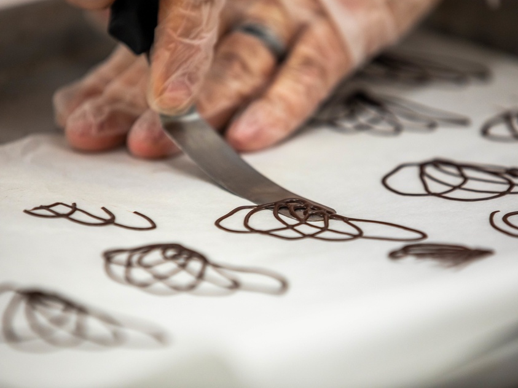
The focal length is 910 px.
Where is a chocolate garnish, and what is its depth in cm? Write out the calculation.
Pixel: (309, 222)
Endpoints: (219, 218), (425, 235)
Size in the image = √((425 − 219)² + (235 − 218)²) = 207 px
True size ≈ 6.9 cm
Distance from the camera = focal length × true size ÷ size in the image = 910 × 6.9 ÷ 207 = 30.3 cm
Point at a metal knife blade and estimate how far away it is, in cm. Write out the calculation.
Pixel: (222, 161)
Endpoints: (160, 115), (334, 212)
Size in the image = √((334 − 160)² + (212 − 115)²) = 199 px
True size ≈ 7.3 cm
Distance from the camera = focal length × true size ÷ size in the image = 910 × 7.3 ÷ 199 = 33.4 cm
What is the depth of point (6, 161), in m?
0.34
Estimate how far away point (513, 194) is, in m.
0.32
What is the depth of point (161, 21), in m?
0.33
